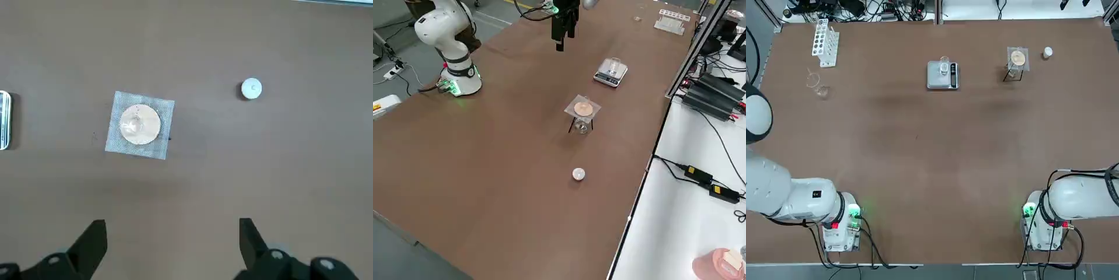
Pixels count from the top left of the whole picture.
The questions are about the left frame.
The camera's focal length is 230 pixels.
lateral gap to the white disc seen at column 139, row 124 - 90 millimeters left
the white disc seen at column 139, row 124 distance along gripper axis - 314 millimeters
